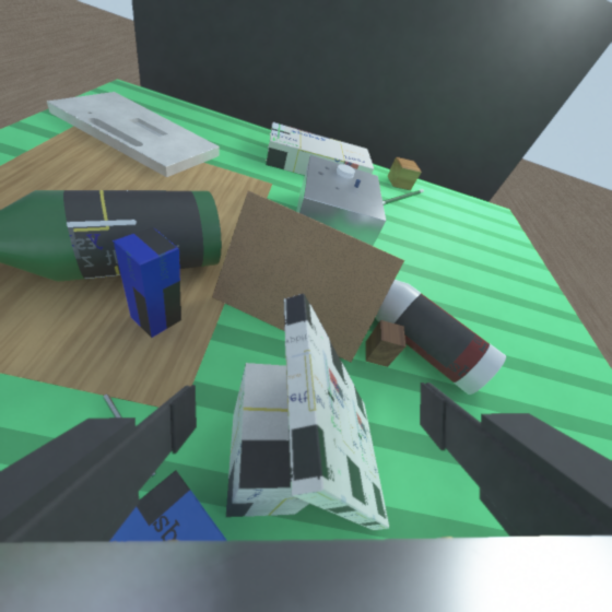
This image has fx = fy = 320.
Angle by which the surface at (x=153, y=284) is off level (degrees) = 90
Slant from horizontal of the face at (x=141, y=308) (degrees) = 90
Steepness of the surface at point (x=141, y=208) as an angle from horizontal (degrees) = 19
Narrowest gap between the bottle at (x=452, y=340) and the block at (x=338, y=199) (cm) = 4.9
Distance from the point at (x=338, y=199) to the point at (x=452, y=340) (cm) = 18.6
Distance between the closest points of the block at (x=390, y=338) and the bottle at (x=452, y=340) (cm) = 0.7
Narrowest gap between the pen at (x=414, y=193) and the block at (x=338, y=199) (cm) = 4.4
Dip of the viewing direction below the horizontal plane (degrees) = 46
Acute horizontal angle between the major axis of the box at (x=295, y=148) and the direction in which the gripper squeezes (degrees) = 0
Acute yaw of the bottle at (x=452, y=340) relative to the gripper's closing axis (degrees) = 42
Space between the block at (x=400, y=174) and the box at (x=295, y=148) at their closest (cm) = 5.3
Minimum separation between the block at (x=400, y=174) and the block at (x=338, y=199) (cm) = 13.0
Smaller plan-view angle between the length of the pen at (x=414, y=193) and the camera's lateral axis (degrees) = 42
